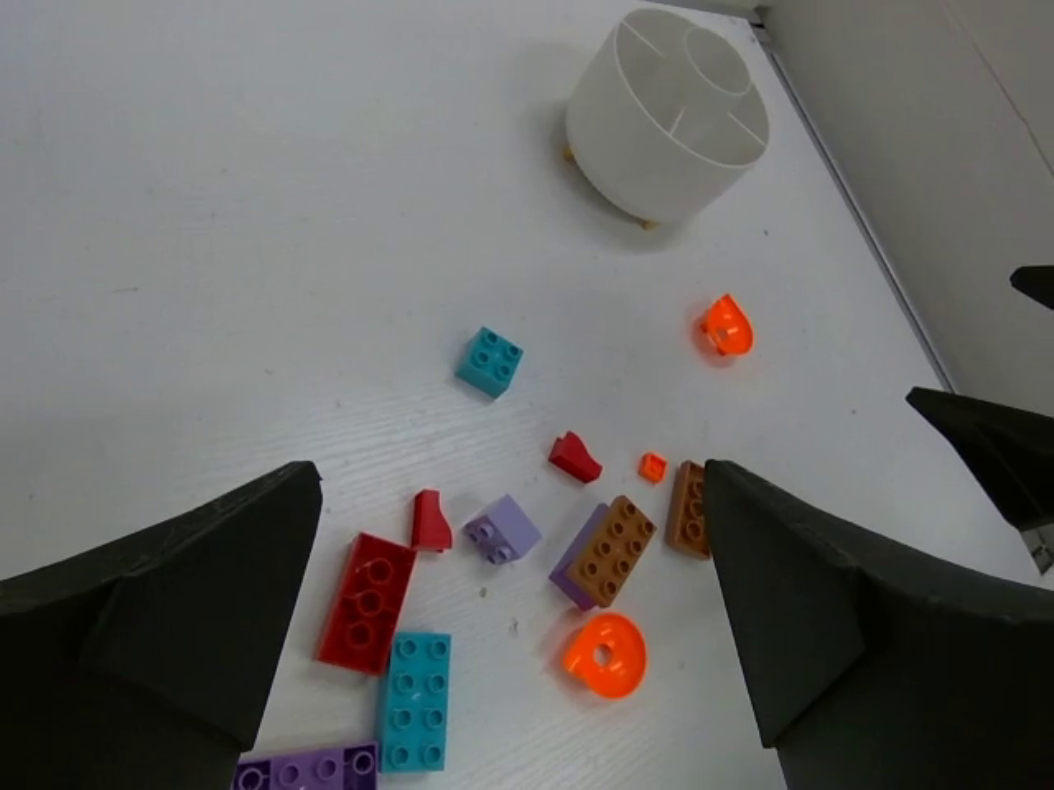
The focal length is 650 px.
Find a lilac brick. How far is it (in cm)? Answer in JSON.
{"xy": [503, 534], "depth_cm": 35.5}
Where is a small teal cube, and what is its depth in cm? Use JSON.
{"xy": [488, 366], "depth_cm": 40.3}
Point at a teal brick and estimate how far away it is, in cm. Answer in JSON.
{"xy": [415, 683], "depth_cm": 31.7}
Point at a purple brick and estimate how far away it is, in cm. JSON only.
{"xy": [359, 757], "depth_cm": 29.9}
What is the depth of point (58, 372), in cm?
31.2
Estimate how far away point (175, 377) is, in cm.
33.6
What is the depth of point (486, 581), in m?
0.374
